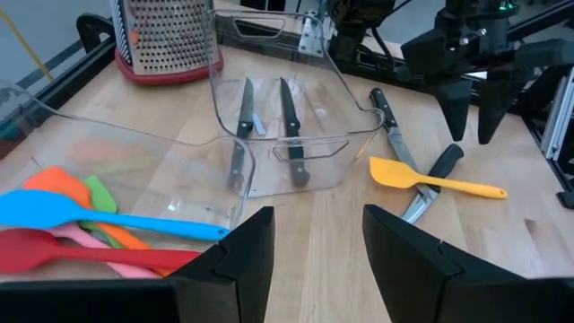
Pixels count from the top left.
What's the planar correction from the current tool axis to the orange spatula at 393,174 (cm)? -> The sideways and vertical offset from the gripper's axis to the orange spatula at 393,174 is 12.0 centimetres to the right and 8.2 centimetres down.
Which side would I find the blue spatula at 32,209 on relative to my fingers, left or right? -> I'm going with left.
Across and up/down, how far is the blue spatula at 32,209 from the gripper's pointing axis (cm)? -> The sideways and vertical offset from the gripper's axis to the blue spatula at 32,209 is 24.1 centimetres to the left and 7.1 centimetres down.
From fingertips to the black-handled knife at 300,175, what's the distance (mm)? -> 211 millimetres from the fingertips.
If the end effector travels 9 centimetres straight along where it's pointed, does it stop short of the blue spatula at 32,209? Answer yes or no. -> yes
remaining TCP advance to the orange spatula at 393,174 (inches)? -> 9.6 inches along the approach axis.
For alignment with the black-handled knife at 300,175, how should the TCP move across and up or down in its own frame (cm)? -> Go 0.1 centimetres to the right and 6.5 centimetres down.
